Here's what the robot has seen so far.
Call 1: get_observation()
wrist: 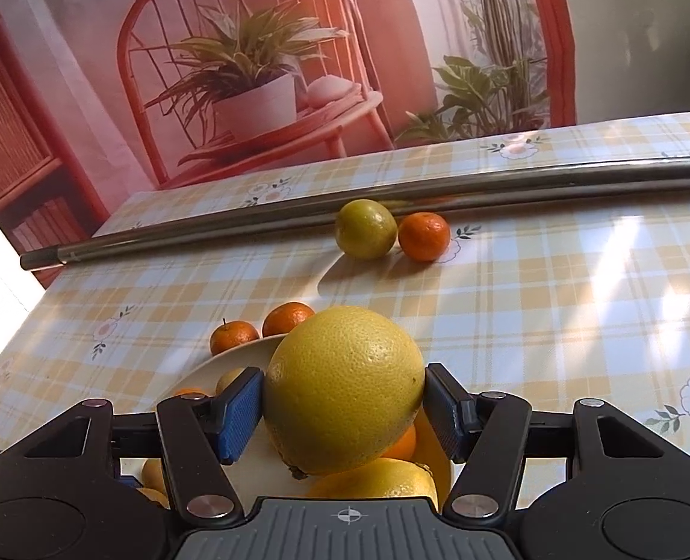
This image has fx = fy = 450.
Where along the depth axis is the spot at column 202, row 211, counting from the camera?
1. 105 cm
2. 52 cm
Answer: 2.
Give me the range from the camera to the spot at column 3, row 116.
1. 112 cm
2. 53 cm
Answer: 2.
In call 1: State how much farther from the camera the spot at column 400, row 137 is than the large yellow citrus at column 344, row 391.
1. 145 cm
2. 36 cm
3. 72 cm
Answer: 3.
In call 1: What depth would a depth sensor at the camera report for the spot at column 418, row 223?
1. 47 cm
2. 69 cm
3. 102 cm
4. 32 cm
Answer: 4.
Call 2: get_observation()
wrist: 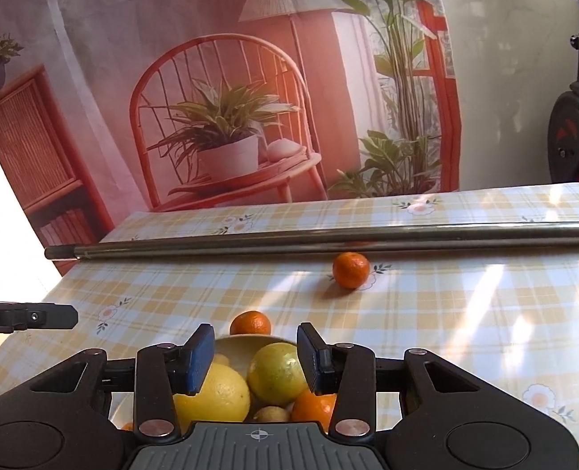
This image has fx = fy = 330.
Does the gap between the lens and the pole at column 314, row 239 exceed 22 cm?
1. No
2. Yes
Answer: 2.
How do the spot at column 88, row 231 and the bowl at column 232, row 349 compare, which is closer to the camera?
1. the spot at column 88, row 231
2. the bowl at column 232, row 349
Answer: 2.
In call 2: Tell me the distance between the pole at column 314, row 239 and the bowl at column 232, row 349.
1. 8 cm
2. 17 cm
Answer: 2.
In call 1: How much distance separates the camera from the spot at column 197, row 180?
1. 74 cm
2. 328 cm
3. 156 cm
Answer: 1.
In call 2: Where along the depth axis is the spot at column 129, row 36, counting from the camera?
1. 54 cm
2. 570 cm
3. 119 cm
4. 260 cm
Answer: 1.
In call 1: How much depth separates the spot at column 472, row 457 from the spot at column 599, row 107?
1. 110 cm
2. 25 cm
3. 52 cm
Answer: 1.
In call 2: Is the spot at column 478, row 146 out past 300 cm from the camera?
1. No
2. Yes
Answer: 1.
